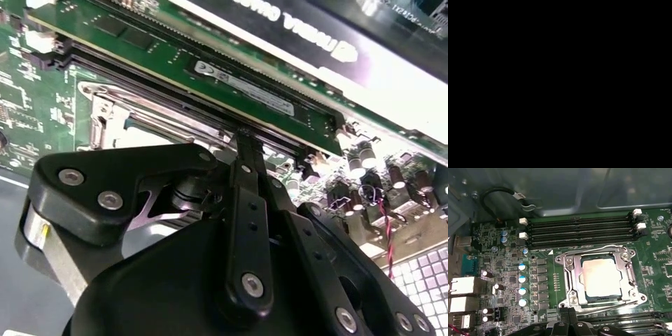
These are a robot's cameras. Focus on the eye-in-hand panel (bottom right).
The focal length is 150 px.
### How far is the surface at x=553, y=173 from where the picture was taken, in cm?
14.8 centimeters

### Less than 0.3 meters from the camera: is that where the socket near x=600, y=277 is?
yes

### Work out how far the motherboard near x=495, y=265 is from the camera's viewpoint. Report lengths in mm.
187 millimeters

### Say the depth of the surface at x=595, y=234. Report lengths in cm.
19.7 centimeters

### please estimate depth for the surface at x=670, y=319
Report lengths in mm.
165 millimeters

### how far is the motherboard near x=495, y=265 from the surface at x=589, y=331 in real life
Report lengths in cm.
13.9 centimeters

